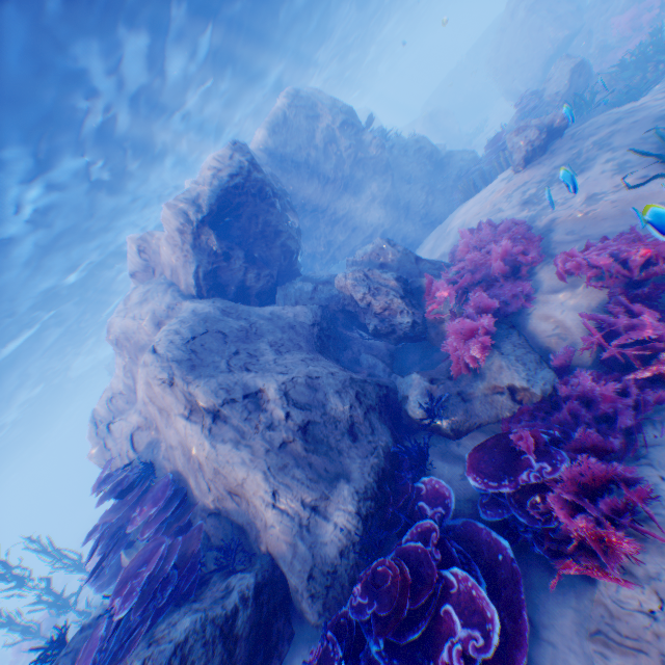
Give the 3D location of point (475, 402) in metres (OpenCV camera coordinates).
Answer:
(2.34, 1.15, 5.44)

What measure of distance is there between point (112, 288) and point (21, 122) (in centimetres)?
1756

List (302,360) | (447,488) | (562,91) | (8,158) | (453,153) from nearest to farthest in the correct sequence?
(447,488), (302,360), (8,158), (562,91), (453,153)

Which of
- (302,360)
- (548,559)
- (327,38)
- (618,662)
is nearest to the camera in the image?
(618,662)

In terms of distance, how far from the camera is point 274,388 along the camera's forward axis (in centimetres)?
559

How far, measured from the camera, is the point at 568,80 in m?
13.2

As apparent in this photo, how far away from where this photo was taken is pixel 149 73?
11109 millimetres

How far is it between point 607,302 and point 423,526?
14.0ft

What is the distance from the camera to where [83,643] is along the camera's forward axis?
5.18 metres

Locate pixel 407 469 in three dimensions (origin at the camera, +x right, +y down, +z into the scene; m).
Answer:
(1.18, 2.14, 5.21)

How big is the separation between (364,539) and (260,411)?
8.00 feet

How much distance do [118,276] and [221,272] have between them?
19.3 m

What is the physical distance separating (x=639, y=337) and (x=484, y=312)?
2.15m

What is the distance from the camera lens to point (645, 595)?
308cm

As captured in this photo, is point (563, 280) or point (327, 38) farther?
point (327, 38)

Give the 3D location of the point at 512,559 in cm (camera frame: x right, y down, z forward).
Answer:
(188, 236, 346)

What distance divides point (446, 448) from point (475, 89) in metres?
43.4

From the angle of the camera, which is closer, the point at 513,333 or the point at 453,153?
the point at 513,333

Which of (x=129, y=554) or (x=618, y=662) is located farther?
(x=129, y=554)

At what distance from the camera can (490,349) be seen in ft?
18.4

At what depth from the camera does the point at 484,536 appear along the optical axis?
3865mm

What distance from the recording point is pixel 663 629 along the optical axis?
2.88 meters

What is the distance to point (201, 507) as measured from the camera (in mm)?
5637
